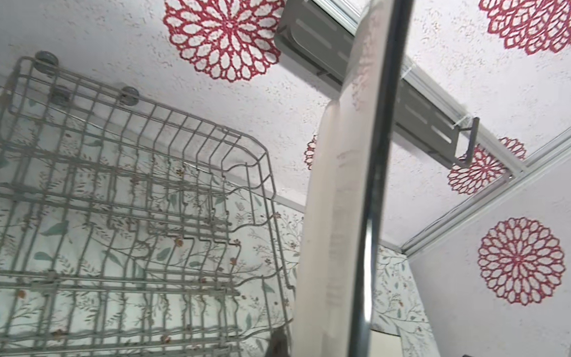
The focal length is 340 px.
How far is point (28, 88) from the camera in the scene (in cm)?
58.4

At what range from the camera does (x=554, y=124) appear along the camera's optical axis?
2.574 feet

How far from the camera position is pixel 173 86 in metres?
0.650

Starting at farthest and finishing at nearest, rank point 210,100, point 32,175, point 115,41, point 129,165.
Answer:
point 210,100 > point 129,165 > point 115,41 > point 32,175

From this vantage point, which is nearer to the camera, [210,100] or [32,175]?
[32,175]

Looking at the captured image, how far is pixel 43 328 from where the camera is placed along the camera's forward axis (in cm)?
44.1

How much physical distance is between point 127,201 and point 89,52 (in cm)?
24.5

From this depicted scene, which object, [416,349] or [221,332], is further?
[416,349]

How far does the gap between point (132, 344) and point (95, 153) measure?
11.87 inches

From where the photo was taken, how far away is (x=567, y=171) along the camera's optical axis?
0.796 metres

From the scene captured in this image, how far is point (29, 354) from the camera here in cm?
42.0

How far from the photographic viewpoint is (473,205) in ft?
3.156

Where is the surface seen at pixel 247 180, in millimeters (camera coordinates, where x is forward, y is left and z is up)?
(811, 86, -2)

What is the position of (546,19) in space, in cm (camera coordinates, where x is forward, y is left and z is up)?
(59.2, -50.4, 28.7)

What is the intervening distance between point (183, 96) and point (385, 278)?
669 millimetres

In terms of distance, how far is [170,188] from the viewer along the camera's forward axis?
2.147 ft

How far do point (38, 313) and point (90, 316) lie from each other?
0.182ft

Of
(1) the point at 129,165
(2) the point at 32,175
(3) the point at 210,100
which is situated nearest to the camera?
(2) the point at 32,175

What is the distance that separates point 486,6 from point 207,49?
0.511 m

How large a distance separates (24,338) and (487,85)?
855 millimetres

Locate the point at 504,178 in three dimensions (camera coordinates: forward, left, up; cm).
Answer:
(90.4, -62.1, 0.0)

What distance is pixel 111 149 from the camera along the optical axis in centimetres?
63.2

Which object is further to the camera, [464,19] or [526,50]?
[526,50]
